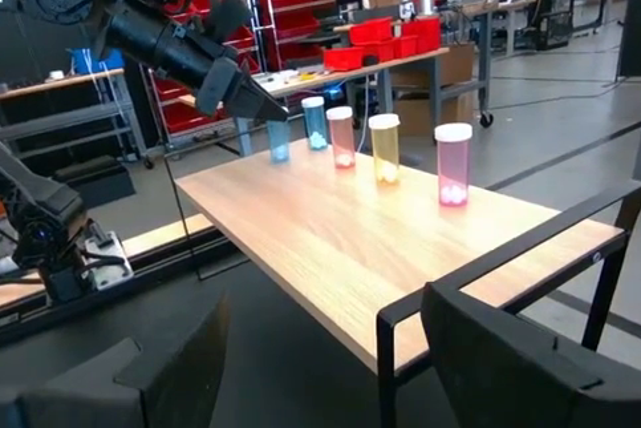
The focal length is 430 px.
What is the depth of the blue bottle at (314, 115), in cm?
54.0
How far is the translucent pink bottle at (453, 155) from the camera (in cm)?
34.0
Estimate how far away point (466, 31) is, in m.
3.434
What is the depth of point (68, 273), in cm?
55.2
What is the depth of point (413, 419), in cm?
34.3
